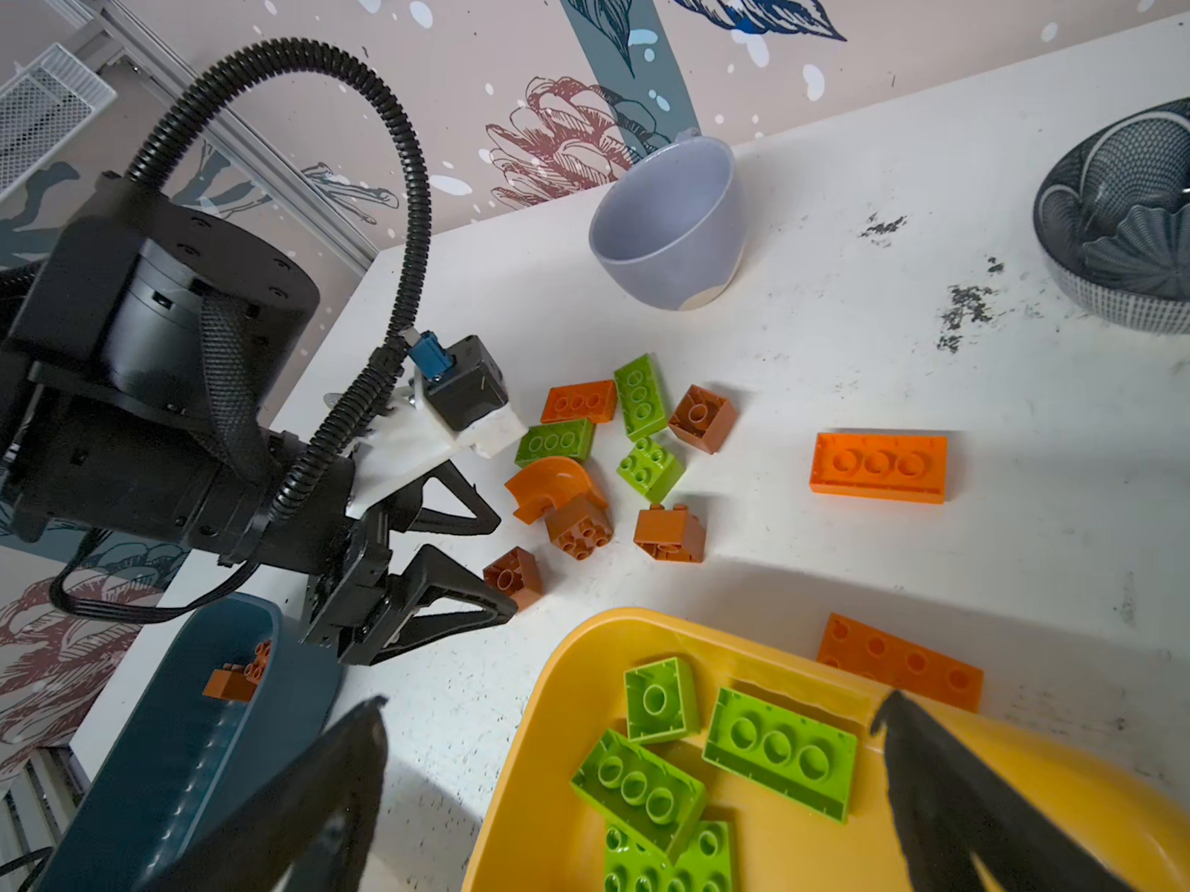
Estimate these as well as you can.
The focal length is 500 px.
Does the green square at (660, 682) fit in 5 centimetres of space side to side? Write 1 for yes and 0 for no. Answer: 1
From where this photo was taken, how far away is the green brick at (769, 745)? Answer: Close to 23.1 centimetres.
what depth is the yellow tray at Answer: Around 23.8 centimetres.
I'd like the distance from the camera to the green square at (660, 682). Answer: Depth: 26.1 centimetres.
